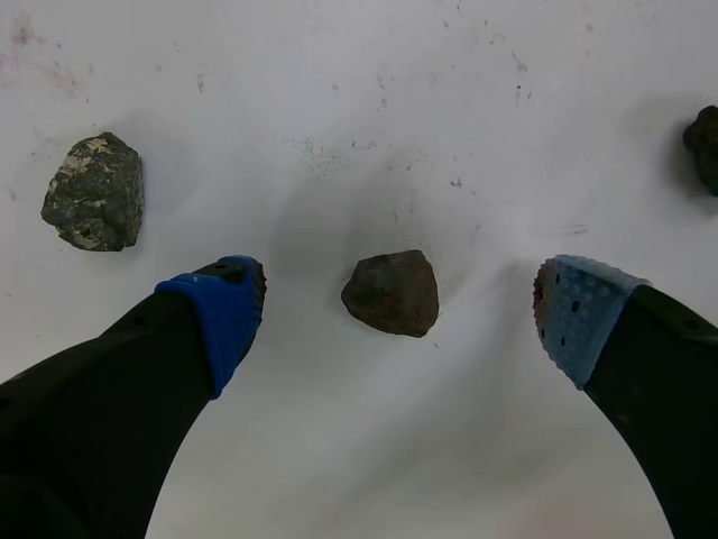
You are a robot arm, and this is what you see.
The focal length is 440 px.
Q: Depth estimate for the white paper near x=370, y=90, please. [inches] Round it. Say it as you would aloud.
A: four inches
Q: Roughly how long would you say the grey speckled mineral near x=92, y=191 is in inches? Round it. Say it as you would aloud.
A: one inch
